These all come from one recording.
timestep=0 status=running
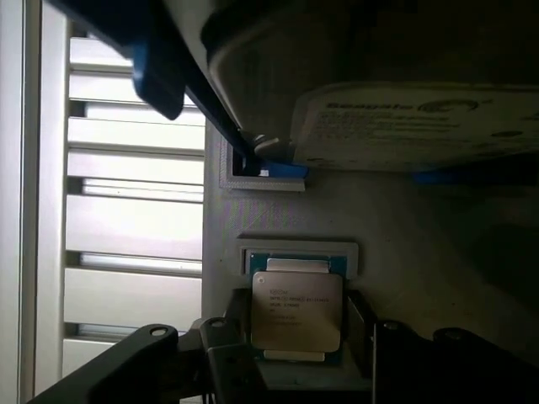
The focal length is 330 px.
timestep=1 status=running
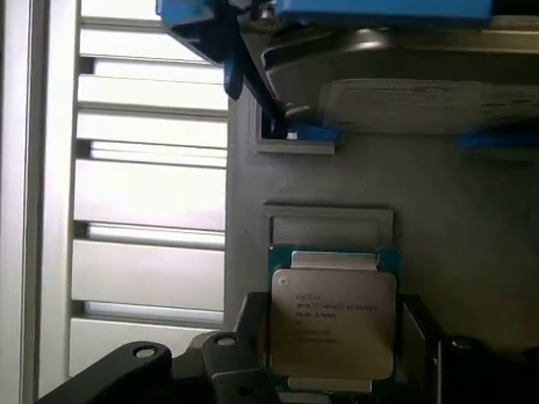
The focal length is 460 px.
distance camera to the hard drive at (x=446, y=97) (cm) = 10.0
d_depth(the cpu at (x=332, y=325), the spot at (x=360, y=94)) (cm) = 4.1
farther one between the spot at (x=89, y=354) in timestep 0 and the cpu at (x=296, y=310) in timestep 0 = spot at (x=89, y=354) in timestep 0
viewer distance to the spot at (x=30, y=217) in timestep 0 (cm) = 17.7
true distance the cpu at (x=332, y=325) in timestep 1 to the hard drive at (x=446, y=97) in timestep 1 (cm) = 7.7
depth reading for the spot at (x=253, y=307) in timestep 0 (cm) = 14.9
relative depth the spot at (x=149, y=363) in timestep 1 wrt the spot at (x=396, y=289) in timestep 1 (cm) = -4.5
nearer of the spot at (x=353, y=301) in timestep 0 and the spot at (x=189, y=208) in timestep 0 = spot at (x=353, y=301) in timestep 0
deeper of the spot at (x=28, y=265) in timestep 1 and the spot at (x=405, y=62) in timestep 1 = spot at (x=28, y=265) in timestep 1
